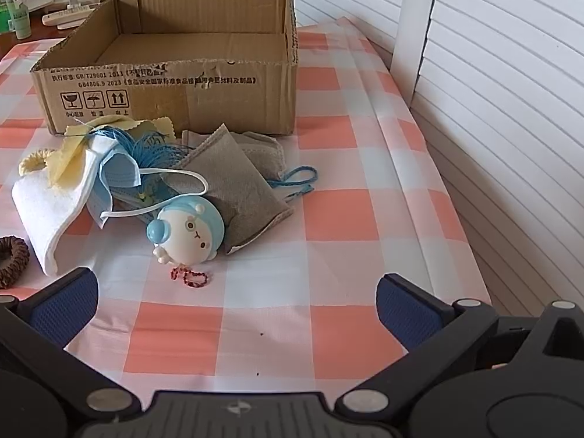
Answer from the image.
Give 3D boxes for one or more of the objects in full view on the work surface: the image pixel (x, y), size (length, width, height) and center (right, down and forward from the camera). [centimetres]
- blue and white toy: [188, 231]; [4.3, 3.5, 4.0]; [-6.7, 1.7, 27.7] cm

